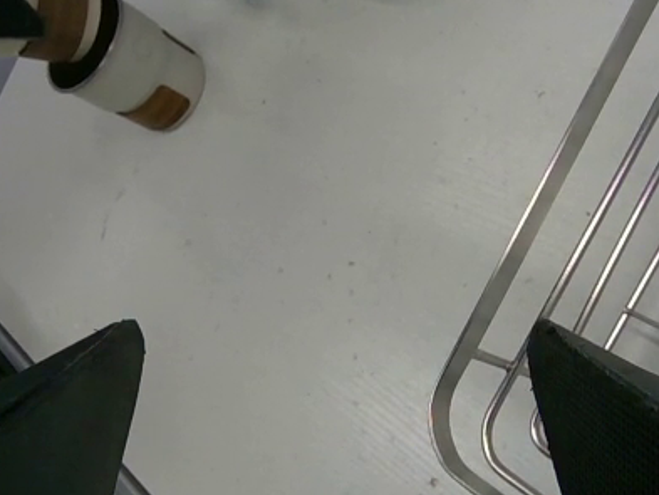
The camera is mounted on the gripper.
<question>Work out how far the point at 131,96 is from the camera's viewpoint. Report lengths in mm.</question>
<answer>approximately 447 mm</answer>
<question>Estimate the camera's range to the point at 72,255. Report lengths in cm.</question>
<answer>approximately 53 cm</answer>
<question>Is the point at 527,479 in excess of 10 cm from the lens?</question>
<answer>yes</answer>
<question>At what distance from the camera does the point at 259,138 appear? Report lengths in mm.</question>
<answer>approximately 438 mm</answer>
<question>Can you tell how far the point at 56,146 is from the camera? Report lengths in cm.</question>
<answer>approximately 58 cm</answer>
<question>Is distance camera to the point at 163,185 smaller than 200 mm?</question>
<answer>no</answer>
